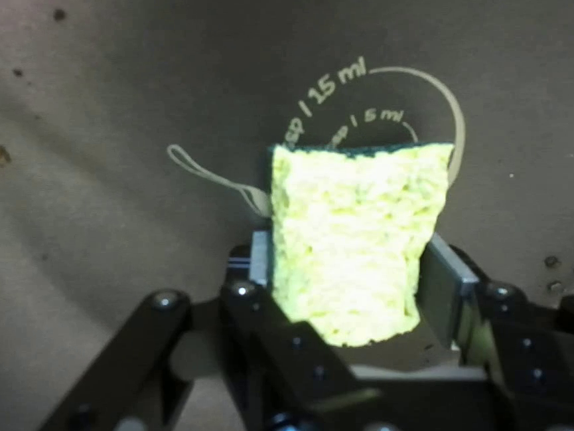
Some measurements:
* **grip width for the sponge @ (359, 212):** 0.05 m
